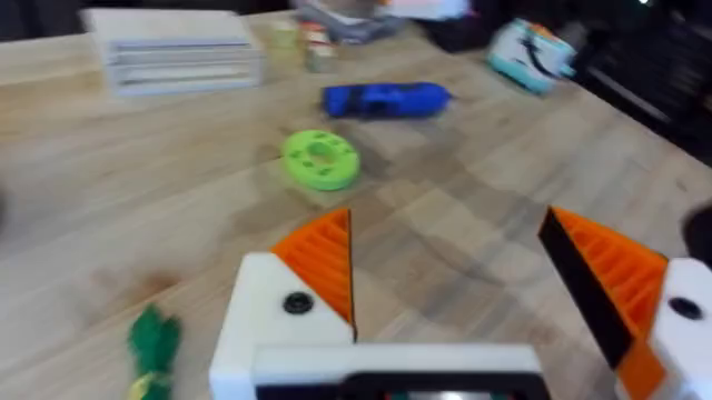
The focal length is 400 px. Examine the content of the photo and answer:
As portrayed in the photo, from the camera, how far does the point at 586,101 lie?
835mm

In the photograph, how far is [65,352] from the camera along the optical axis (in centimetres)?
28.8

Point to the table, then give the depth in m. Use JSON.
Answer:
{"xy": [100, 189], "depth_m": 0.385}

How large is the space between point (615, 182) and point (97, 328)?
0.711 metres

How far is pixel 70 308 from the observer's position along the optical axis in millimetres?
308

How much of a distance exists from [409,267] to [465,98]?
0.398m

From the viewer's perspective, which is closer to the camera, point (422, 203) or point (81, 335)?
point (81, 335)

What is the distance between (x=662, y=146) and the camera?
787mm

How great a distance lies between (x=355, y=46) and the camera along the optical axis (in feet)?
2.237

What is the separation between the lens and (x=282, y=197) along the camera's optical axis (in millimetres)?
438

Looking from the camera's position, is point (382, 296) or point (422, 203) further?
point (422, 203)

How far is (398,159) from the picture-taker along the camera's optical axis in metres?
0.536

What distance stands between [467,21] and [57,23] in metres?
1.773

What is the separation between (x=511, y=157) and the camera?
613 mm

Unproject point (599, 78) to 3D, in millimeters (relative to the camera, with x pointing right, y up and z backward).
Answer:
(960, 491, -1579)

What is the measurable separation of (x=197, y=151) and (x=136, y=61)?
0.486 ft

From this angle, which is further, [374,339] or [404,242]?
[404,242]

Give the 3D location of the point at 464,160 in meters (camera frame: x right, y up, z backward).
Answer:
(0.158, 0.062, -0.574)

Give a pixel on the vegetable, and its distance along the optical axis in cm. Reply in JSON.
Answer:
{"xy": [152, 339], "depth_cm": 28.5}
